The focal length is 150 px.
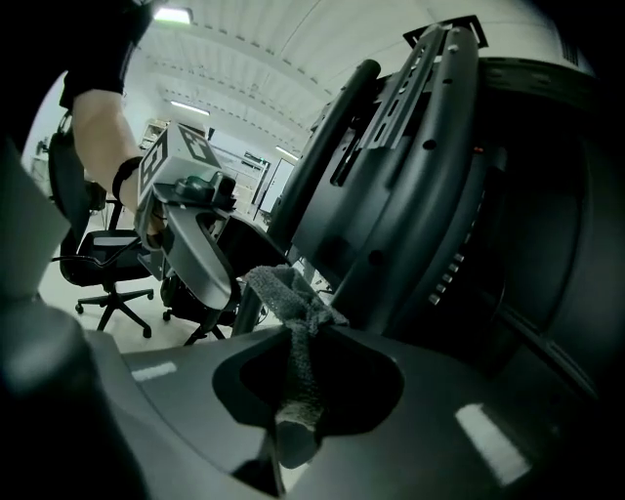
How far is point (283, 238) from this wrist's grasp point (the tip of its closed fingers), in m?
0.185

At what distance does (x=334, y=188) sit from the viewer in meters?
0.314

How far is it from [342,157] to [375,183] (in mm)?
140

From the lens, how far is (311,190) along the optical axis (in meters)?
0.253

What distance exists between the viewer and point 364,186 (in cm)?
24.9

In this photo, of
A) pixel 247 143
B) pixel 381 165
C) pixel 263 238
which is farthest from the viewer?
pixel 247 143

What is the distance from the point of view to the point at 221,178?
0.143 metres

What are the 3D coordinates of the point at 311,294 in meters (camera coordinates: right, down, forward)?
(-0.001, 0.034, 0.111)

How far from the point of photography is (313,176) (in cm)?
24.4

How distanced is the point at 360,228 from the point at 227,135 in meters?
5.685

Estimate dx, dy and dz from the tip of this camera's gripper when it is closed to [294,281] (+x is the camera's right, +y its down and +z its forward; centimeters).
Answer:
(-0.7, -2.8, 0.7)

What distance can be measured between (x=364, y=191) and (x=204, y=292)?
267 millimetres

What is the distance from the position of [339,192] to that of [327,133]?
0.393 ft

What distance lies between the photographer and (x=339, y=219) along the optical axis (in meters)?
0.284

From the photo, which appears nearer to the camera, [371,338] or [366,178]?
[371,338]

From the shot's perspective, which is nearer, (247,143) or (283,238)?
(283,238)

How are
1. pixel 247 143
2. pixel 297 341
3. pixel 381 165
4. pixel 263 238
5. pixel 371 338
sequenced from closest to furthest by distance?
pixel 371 338 → pixel 297 341 → pixel 263 238 → pixel 381 165 → pixel 247 143

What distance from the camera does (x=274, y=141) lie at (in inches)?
161.00

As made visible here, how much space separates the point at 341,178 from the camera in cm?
30.2

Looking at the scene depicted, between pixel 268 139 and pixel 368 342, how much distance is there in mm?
5550

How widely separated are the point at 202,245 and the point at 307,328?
0.094 m

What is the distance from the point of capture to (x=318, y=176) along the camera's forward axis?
24.8cm

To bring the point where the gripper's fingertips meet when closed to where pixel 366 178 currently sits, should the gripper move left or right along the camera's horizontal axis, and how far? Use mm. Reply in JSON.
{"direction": "right", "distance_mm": 107}

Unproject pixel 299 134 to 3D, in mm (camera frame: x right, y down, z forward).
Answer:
(-331, -2860, 3077)

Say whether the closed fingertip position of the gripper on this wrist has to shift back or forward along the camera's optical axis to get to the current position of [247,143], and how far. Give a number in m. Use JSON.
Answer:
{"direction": "forward", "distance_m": 3.786}

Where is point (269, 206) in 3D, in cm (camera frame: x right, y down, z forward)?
(-72.1, -72.1, 232.5)

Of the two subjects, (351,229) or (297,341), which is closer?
(297,341)
